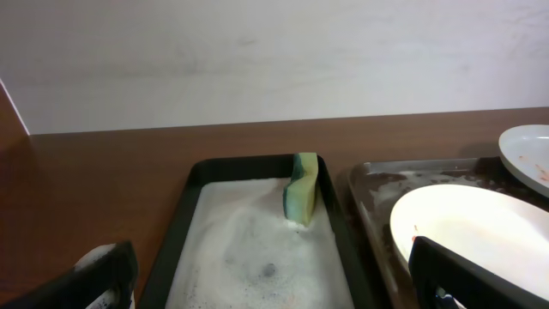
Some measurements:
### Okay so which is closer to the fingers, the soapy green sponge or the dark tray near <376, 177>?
the soapy green sponge

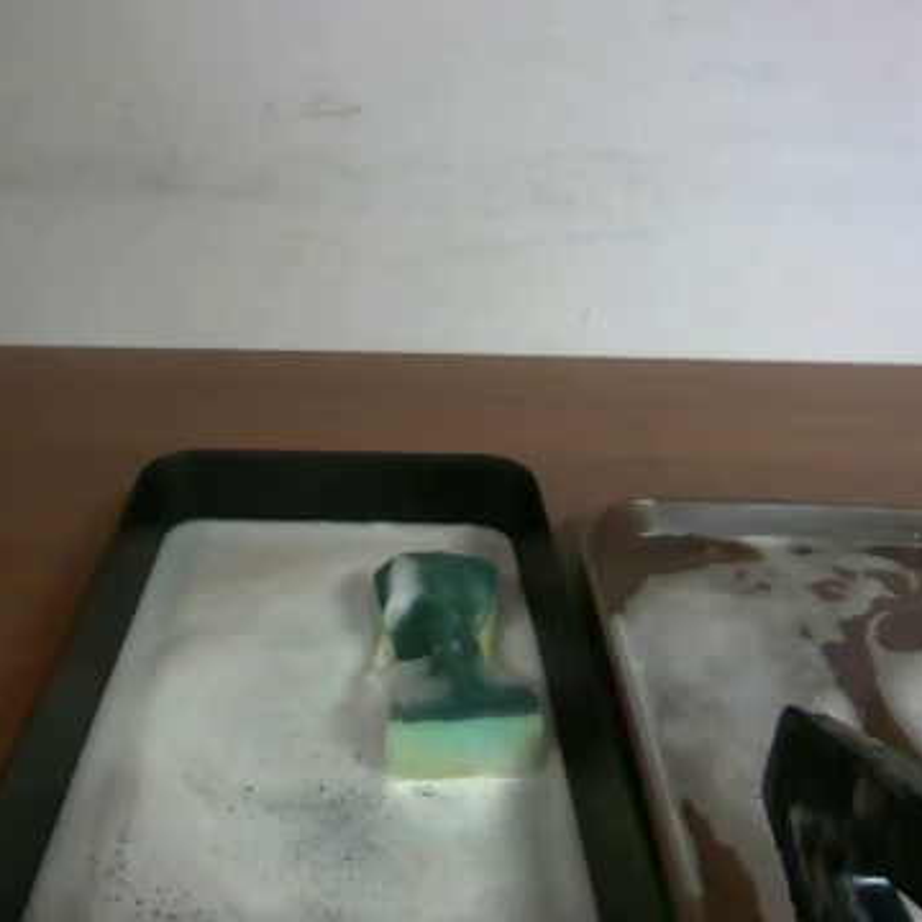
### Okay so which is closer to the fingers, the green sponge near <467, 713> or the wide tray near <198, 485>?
the green sponge

